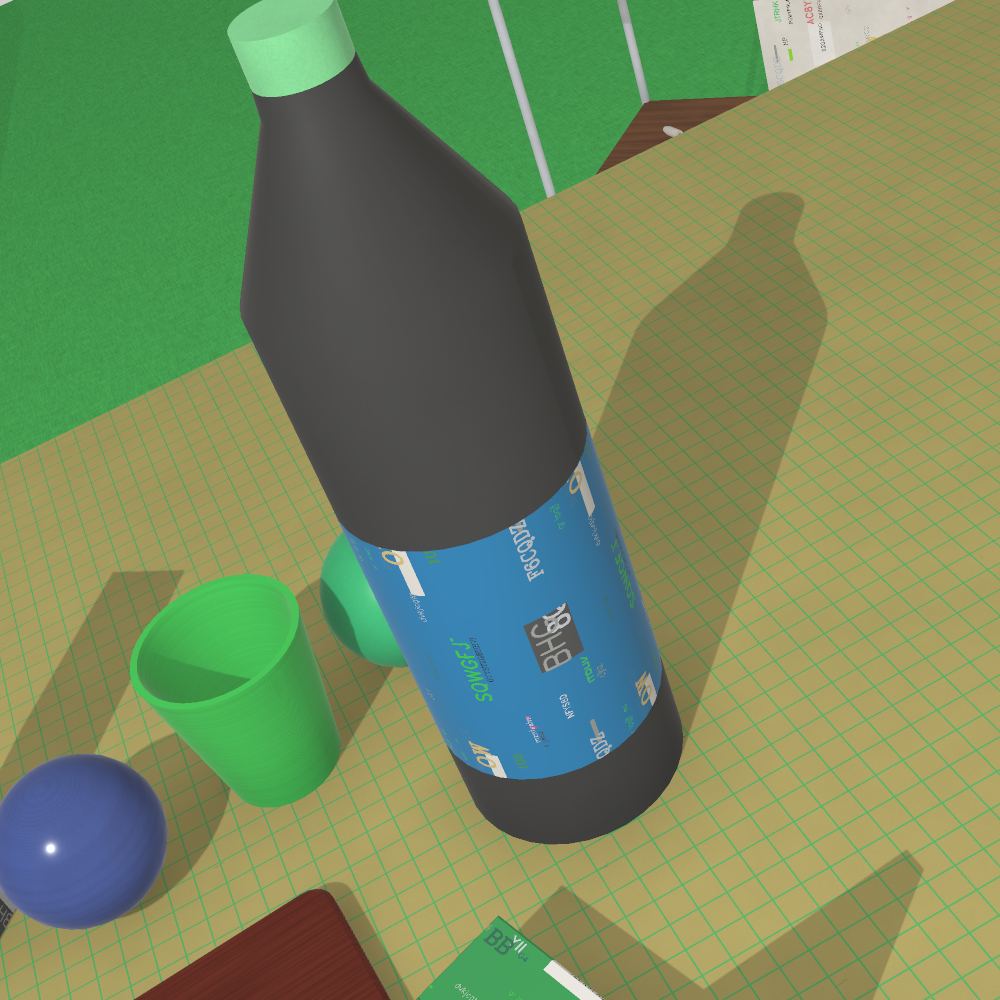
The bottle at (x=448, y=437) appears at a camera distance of 42.6 cm.
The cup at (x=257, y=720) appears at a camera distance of 56.3 cm.
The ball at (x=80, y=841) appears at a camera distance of 54.4 cm.
